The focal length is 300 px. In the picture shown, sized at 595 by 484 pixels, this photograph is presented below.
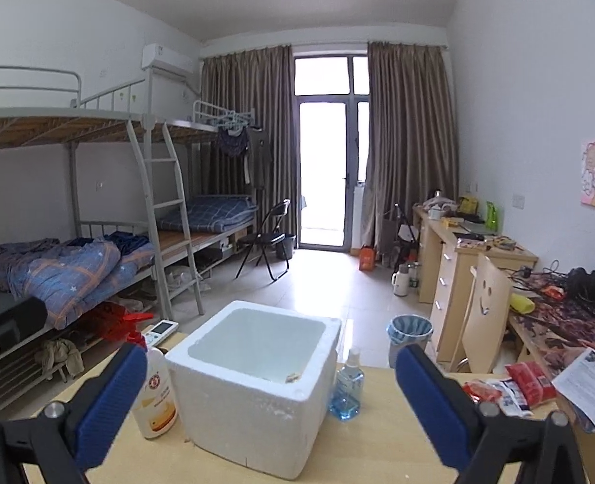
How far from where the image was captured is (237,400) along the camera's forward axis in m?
0.28

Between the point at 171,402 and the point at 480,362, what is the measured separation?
3.221 ft

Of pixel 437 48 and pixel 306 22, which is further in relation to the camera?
pixel 306 22

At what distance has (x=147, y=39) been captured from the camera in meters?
2.58

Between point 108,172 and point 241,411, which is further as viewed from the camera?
point 108,172

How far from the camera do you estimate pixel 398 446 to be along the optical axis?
34.4cm

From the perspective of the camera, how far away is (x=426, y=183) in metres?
3.25

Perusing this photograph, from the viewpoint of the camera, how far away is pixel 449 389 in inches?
3.04

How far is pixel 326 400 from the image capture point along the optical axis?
0.37m

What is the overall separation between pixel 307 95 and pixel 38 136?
3.10 metres

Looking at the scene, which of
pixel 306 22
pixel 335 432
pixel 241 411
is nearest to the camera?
pixel 241 411

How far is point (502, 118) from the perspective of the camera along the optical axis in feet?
5.79

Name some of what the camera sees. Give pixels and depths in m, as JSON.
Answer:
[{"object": "blue spray bottle", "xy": [347, 388], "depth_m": 0.398}]

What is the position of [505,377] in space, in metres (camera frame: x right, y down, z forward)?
(0.434, 0.264, 0.454)

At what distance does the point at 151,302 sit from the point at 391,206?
273.6 cm

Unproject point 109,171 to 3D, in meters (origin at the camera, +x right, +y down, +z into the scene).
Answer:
(-1.835, -0.727, 2.480)

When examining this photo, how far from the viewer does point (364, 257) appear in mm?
3210

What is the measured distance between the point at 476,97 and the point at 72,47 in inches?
149.18
